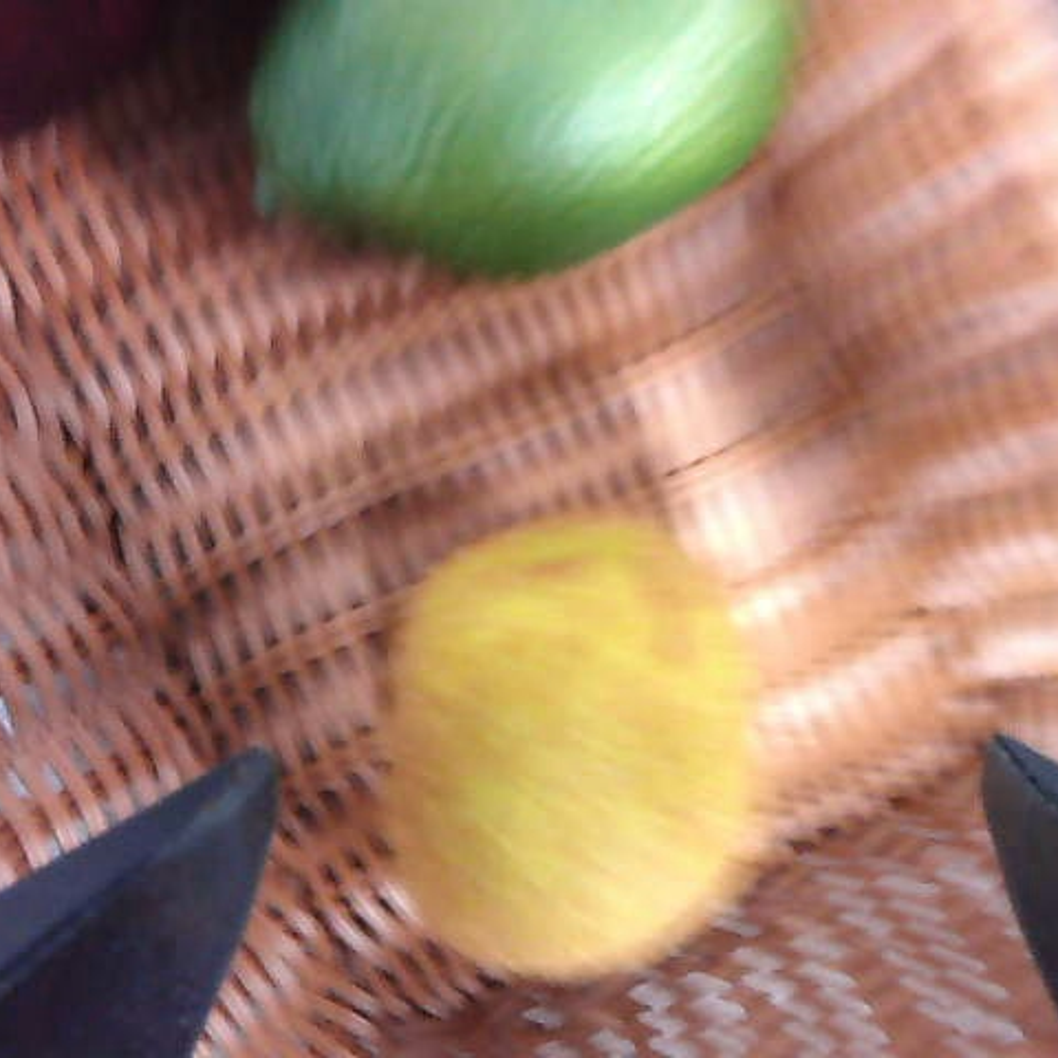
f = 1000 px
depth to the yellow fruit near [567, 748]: 13.6 centimetres
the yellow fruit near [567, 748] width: 5.5 centimetres
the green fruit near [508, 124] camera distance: 13.6 centimetres
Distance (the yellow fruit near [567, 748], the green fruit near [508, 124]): 8.5 centimetres
